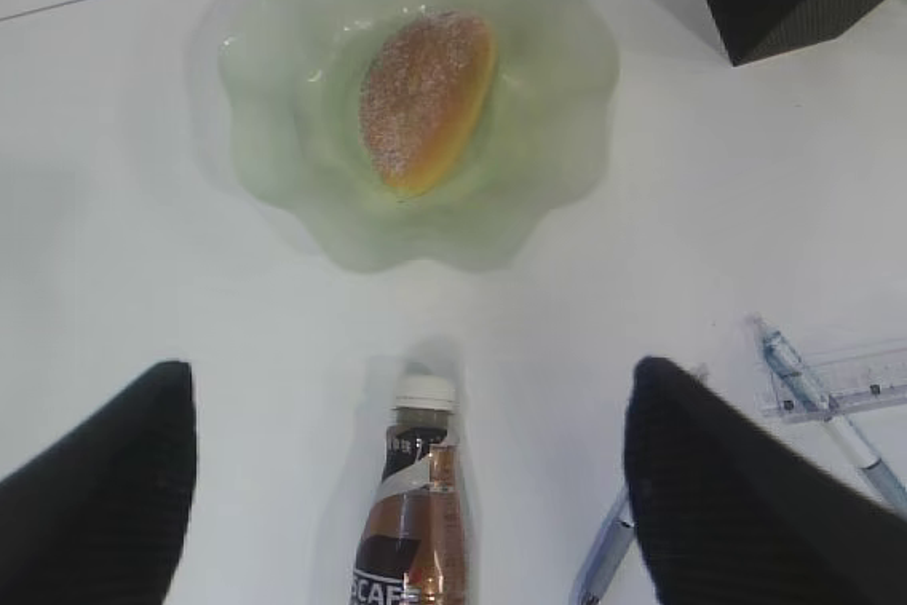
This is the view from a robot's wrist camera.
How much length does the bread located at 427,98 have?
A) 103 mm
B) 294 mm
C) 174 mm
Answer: A
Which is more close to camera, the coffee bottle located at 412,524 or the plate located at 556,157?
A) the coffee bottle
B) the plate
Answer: A
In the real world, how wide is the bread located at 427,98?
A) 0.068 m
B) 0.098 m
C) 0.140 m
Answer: A
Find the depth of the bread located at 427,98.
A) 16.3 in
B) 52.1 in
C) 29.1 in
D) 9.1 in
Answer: A
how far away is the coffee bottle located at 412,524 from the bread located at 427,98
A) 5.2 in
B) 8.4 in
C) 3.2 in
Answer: B
